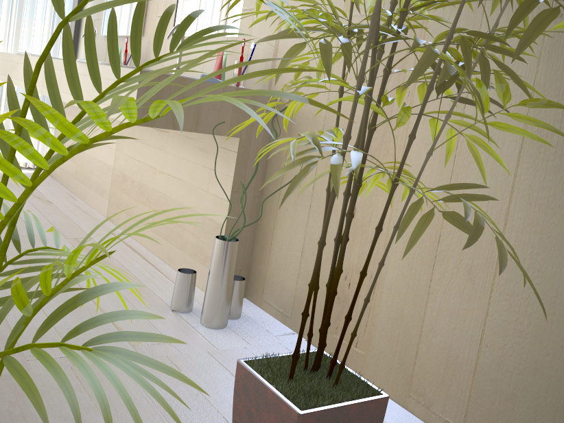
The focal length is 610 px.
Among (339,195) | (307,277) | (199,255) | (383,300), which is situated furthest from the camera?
(199,255)

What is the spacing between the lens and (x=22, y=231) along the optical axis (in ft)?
8.88

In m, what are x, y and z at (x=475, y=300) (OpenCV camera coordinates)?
(0.47, 0.21, 1.48)

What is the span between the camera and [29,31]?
3.93m

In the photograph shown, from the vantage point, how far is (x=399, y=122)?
1.01 m

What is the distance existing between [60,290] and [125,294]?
4.79ft

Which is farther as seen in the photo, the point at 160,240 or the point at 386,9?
the point at 160,240

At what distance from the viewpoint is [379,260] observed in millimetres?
1747

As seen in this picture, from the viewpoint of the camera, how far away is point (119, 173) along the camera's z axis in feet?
10.1

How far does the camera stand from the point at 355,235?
183cm

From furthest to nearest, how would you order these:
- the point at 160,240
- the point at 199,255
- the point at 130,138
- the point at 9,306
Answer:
the point at 160,240 → the point at 199,255 → the point at 9,306 → the point at 130,138

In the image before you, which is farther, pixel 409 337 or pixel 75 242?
pixel 75 242

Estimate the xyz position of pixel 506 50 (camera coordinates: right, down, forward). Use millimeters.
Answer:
(351, -251, 932)

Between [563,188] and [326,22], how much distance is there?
0.66 m

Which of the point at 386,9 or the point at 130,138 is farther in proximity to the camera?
the point at 386,9

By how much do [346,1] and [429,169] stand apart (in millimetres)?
656

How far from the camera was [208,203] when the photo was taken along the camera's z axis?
7.55 ft

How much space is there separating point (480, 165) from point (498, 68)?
1.13 ft

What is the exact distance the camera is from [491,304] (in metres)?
1.44

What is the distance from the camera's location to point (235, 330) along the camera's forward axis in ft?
6.53

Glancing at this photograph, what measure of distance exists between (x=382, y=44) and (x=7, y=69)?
3172 mm

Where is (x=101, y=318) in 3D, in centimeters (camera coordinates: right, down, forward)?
(-21, 12, 71)

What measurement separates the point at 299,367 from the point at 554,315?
23.0 inches
